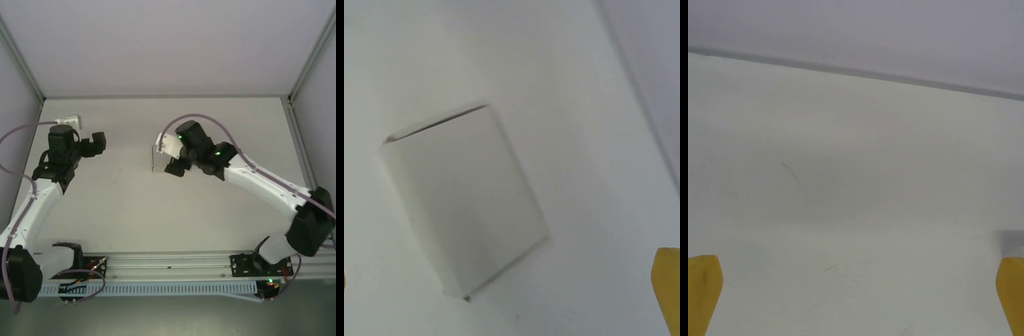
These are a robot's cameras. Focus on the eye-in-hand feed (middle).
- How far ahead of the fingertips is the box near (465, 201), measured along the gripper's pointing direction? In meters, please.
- Roughly 0.185 meters.
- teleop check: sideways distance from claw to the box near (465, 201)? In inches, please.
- Left by 1.0 inches.
